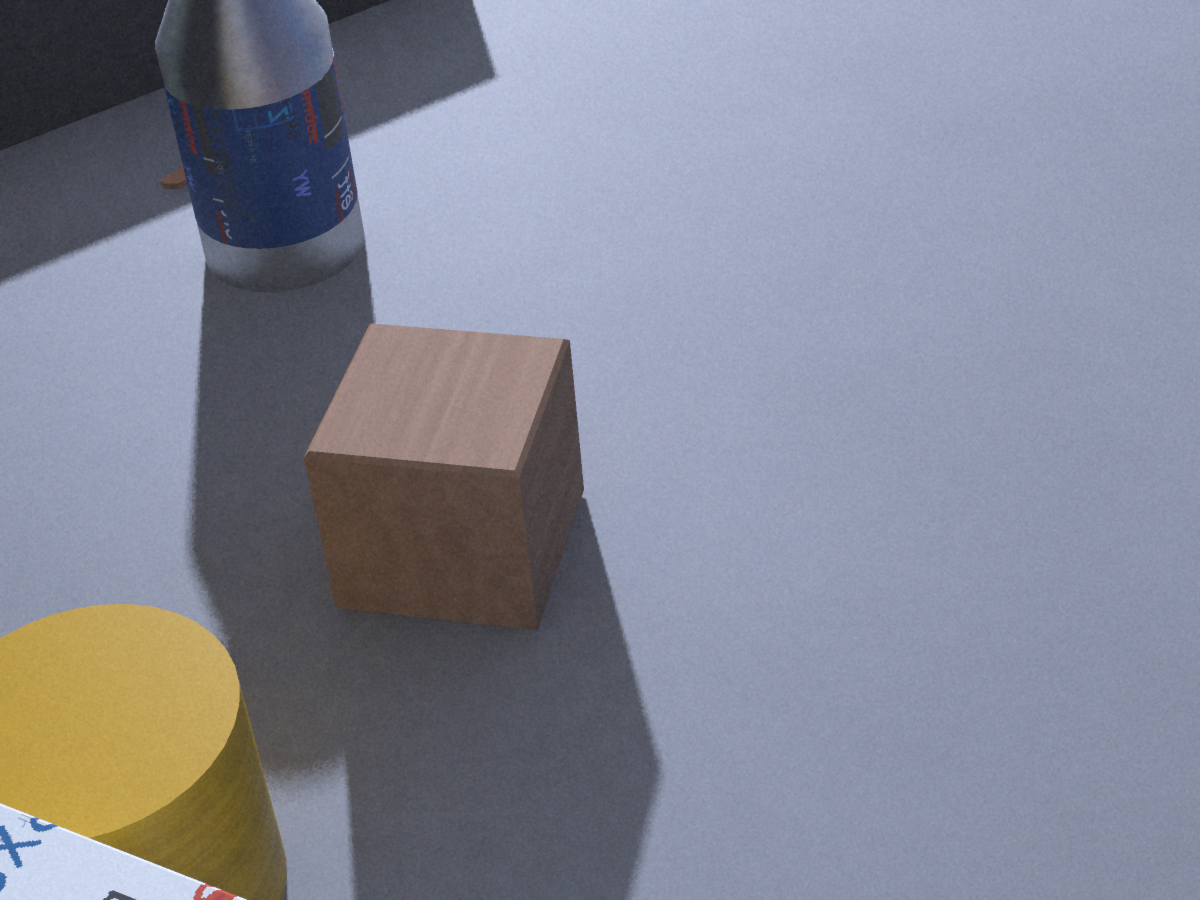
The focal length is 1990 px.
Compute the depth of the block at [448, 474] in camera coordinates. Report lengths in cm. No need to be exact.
approx. 43 cm
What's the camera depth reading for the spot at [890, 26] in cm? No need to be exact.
approx. 65 cm
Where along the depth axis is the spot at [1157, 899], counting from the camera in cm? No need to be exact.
approx. 39 cm
